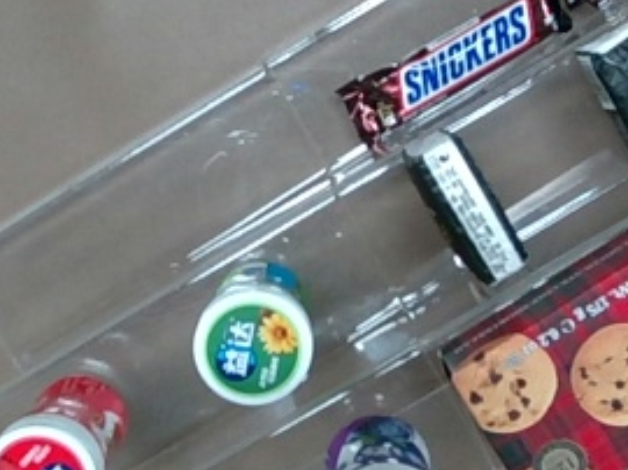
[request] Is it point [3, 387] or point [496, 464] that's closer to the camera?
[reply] point [496, 464]
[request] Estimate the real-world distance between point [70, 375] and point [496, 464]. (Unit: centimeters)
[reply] 23.9
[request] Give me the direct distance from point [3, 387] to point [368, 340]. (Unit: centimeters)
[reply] 22.3
